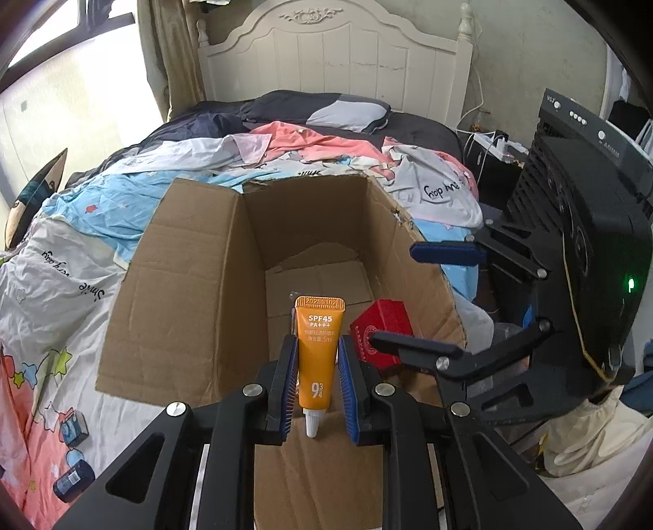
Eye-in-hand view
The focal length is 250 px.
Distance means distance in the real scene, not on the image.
Pixel (443, 227) from pixel (355, 392), distance? Tell me briefly. Answer: Roughly 0.470 metres.
Where along the depth axis is pixel (443, 227), counting from the camera? Tell me briefly. Answer: 0.456 metres.
If I'm looking through this camera, how far away is pixel (238, 448)? Tell me briefly. Answer: I'd estimate 0.051 metres.
Need depth of pixel (265, 71) from the camera. Tell me briefly. Answer: About 0.970 metres.
Estimate the camera's range to pixel (379, 297). Tell me briefly. Answer: 0.334 metres or so.
Checking: how far is pixel (258, 209) from my camera right now? Tell me briefly. Answer: The camera is 0.297 metres from pixel (258, 209).
